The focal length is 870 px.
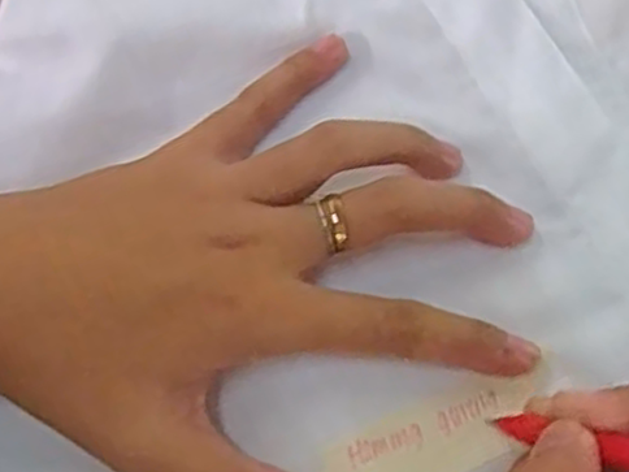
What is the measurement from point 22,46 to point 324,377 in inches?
5.26

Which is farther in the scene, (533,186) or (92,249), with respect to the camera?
(533,186)

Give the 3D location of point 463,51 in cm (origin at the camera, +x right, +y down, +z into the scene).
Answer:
(4.7, -5.9, 27.5)

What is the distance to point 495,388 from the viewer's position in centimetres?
25.0

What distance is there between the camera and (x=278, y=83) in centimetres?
26.9

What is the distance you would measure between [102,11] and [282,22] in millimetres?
55

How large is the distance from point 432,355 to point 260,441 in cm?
5.4

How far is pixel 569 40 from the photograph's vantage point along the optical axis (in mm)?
275

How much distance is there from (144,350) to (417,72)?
12.2 cm

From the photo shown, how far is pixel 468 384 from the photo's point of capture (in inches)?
9.87

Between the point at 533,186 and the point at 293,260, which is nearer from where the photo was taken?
the point at 293,260

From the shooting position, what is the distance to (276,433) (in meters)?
0.25

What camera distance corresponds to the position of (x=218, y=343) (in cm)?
23.0

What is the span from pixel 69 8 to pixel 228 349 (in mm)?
115

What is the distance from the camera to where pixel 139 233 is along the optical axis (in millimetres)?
232

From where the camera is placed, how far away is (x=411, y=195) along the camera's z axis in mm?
240

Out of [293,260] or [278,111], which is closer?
[293,260]

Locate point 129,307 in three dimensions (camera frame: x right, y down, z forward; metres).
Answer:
(-0.046, 0.018, 0.223)

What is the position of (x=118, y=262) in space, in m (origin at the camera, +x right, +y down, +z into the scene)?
(-0.049, 0.007, 0.226)

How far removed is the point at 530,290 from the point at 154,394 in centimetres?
11.3

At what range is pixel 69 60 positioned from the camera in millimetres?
264
